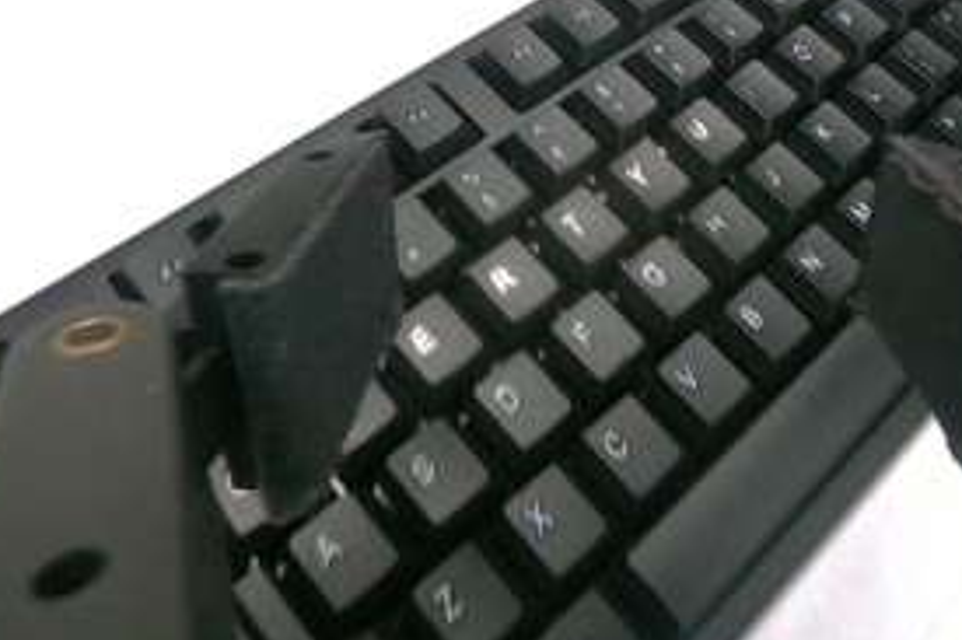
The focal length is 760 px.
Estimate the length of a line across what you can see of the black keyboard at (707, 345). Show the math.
Real size ~ 13.0 cm
Edges: (514, 16), (821, 538)
Size in pixels = sqrt((821 - 514)**2 + (538 - 16)**2) = 606 px
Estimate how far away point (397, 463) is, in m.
0.13
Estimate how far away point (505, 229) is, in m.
0.15
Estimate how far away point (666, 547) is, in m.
0.13
